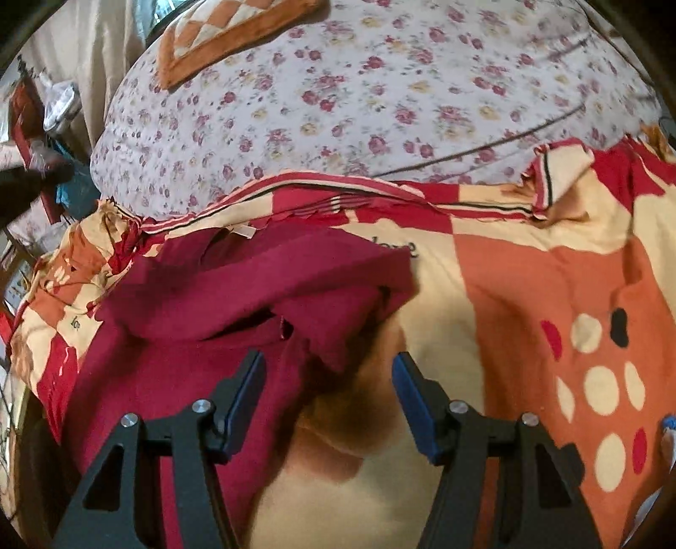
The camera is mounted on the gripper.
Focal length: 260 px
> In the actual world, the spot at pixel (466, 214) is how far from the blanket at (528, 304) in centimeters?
Approximately 15.7 cm.
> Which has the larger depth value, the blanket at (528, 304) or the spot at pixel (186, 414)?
The blanket at (528, 304).
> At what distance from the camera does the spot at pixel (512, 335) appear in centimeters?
Approximately 14.4 cm.
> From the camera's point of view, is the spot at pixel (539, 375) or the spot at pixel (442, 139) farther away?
The spot at pixel (442, 139).
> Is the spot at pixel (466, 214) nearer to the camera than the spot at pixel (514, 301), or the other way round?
The spot at pixel (514, 301).
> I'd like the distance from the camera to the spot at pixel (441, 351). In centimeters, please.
Approximately 15.8 cm.
